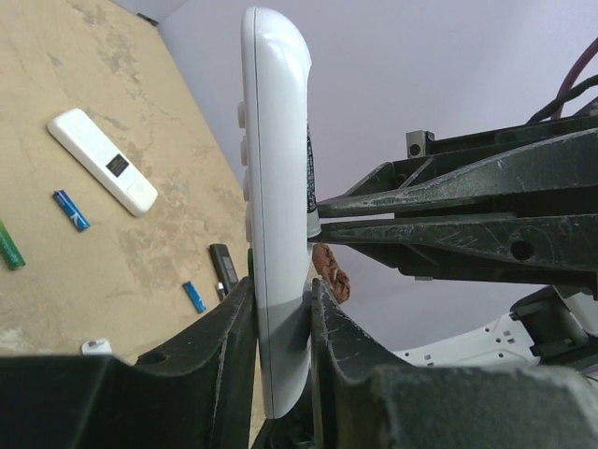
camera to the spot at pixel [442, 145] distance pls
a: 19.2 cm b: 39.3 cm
a

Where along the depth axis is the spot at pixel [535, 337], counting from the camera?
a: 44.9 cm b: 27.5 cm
a

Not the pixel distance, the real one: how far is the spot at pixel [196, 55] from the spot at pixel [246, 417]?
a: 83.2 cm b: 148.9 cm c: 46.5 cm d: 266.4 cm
a

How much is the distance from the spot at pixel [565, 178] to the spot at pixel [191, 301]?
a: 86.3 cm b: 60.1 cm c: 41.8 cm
c

